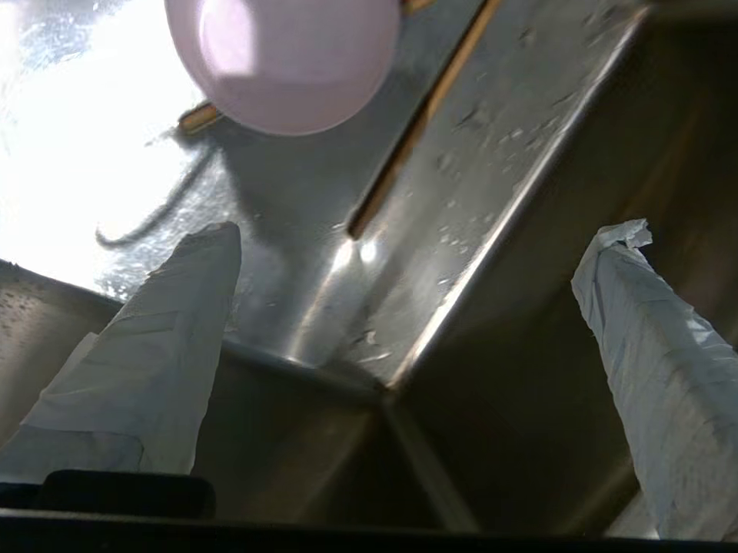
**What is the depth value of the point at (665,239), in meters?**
Roughly 0.298 m.

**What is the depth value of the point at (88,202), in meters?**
Roughly 0.314 m.

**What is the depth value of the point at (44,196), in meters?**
Roughly 0.306 m.

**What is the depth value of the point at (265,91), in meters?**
Roughly 0.311 m.

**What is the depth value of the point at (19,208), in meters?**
Roughly 0.307 m.

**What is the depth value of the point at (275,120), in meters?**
Roughly 0.315 m.

